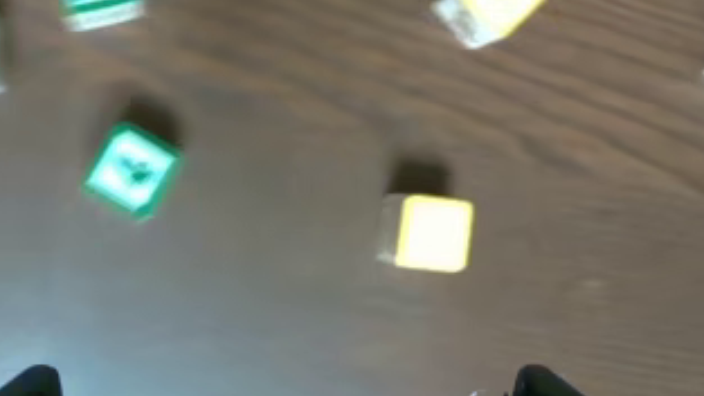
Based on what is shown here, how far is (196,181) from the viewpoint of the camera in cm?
32.2

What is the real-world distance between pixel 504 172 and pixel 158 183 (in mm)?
168

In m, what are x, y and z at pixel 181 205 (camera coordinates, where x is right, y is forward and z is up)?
(-0.077, 0.321, -0.003)

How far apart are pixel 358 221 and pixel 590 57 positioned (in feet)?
0.473

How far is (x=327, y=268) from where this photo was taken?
13.38 inches

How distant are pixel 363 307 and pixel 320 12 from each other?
0.453ft

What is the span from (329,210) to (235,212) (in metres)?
0.044

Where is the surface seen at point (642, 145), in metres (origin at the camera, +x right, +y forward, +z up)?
(0.144, 0.382, 0.027)

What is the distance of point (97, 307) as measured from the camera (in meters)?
0.312

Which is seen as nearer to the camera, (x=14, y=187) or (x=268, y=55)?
(x=14, y=187)

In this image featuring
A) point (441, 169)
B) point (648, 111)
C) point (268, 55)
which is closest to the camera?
point (268, 55)

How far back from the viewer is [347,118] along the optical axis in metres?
0.340

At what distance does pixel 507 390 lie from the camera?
365 millimetres

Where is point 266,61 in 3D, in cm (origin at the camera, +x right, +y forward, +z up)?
(-4.0, 33.0, 6.2)

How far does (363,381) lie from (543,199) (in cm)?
12.4

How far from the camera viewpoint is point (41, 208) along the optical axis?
0.305 m

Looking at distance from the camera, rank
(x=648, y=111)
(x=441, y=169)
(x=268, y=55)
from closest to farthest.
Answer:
(x=268, y=55)
(x=441, y=169)
(x=648, y=111)

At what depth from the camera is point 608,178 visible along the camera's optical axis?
0.377m

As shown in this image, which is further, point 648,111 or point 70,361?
point 648,111

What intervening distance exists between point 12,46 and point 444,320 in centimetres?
23.2

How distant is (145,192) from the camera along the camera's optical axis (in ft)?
0.946

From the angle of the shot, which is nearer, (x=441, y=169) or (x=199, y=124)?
(x=199, y=124)

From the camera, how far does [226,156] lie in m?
0.326
